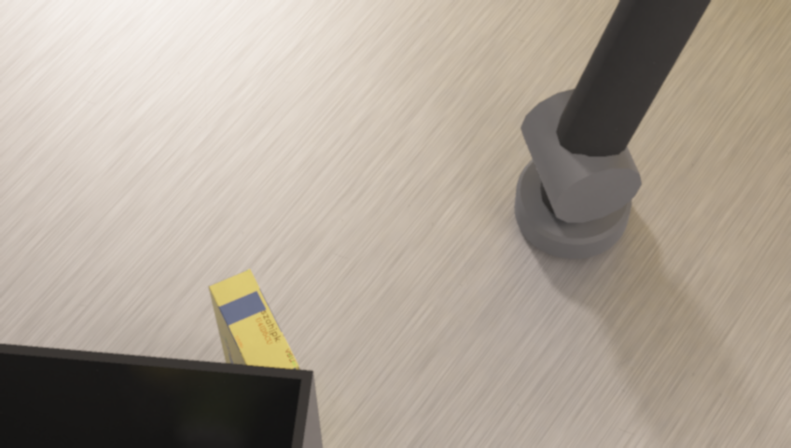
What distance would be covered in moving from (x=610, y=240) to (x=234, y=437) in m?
0.413

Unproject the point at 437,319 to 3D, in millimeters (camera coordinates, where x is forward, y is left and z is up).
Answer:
(1444, -39, -89)

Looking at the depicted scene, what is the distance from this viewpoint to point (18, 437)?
1328 millimetres

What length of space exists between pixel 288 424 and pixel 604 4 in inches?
24.86

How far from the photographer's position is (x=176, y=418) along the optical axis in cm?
125.9

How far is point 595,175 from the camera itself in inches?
53.74

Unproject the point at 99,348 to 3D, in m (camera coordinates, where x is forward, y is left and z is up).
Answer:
(1.432, 0.273, -0.115)

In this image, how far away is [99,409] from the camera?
1259 mm

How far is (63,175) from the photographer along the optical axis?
1531 millimetres

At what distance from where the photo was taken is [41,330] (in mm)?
1442

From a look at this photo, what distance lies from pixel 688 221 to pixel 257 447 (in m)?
0.484

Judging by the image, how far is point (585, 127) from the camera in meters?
1.348

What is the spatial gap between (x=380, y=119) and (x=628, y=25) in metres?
0.373

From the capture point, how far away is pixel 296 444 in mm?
1144

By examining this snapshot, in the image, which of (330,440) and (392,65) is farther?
(392,65)

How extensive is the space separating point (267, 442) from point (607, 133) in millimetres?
393

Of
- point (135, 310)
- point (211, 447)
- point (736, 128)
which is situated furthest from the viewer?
point (736, 128)

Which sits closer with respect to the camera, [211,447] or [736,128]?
[211,447]

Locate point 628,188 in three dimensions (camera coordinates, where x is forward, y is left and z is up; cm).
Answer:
(140.2, -21.0, 3.2)

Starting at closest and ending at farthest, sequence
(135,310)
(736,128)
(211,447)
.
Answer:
1. (211,447)
2. (135,310)
3. (736,128)

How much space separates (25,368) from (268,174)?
39.7 cm

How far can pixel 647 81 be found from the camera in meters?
1.288

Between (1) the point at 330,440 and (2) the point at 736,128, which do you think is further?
(2) the point at 736,128
